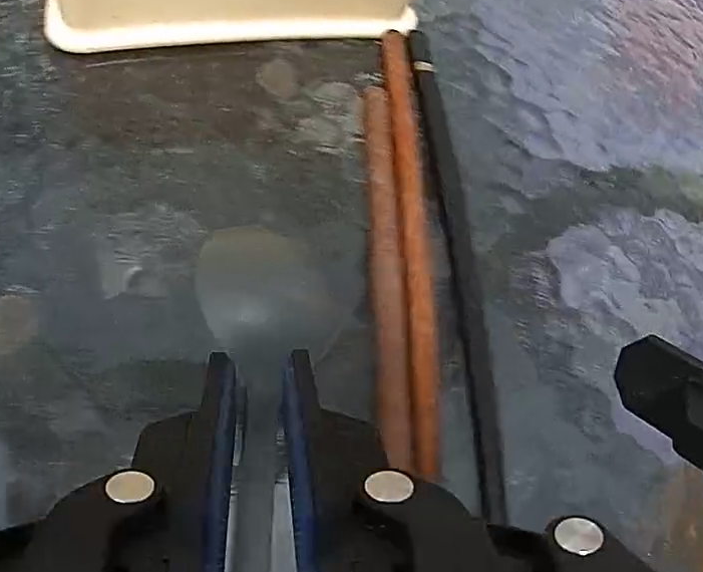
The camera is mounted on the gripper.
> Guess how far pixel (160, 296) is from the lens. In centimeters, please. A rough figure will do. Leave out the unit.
14
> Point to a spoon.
(260, 289)
